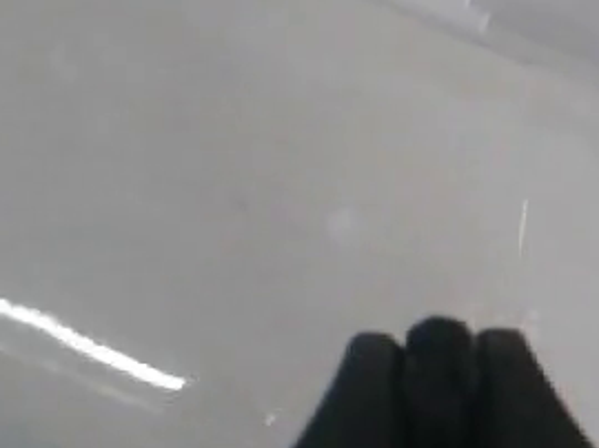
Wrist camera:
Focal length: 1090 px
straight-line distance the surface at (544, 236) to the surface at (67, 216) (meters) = 0.15
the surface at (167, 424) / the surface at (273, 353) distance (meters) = 0.04
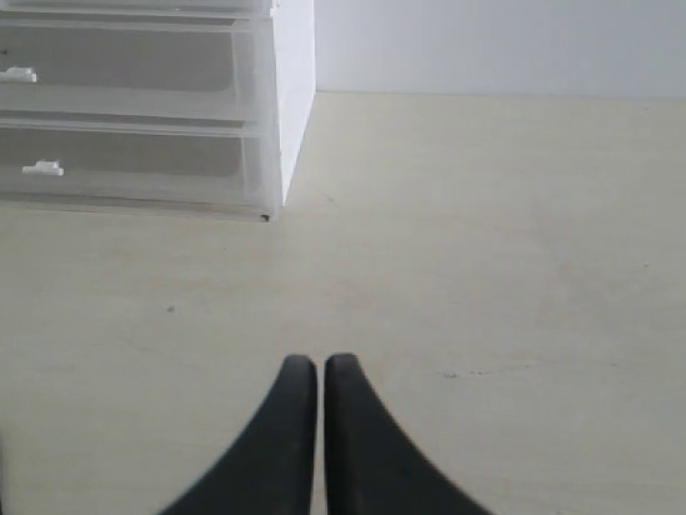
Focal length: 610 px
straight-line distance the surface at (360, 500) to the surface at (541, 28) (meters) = 0.62
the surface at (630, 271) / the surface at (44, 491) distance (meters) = 0.37
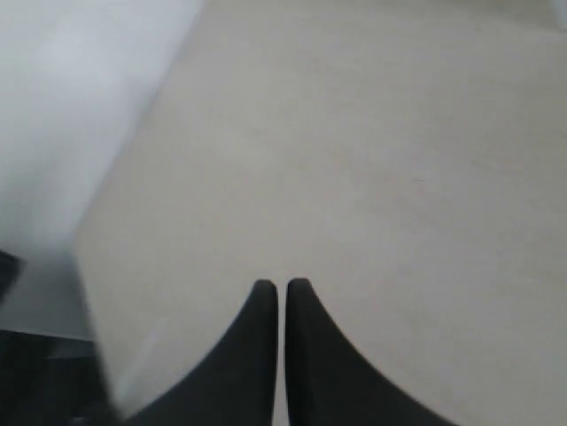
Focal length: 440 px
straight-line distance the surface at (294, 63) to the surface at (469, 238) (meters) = 0.29
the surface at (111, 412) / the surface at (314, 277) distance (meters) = 0.29
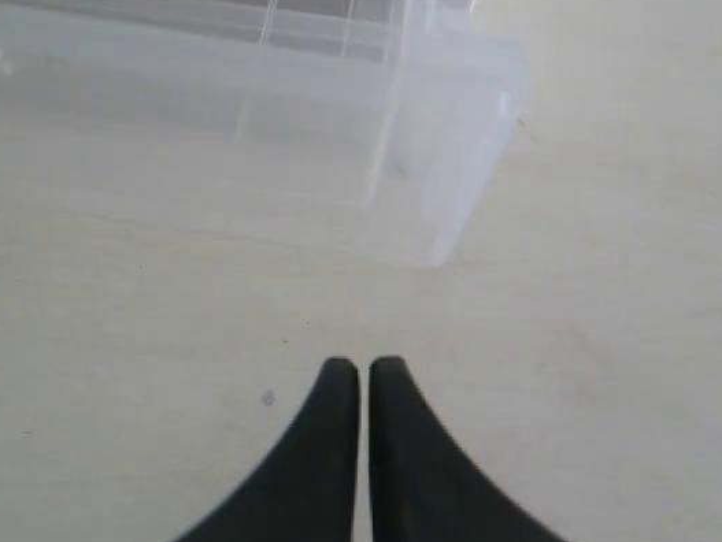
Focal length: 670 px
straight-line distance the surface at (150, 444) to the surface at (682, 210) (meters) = 0.23
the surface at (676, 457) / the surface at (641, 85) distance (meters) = 0.17
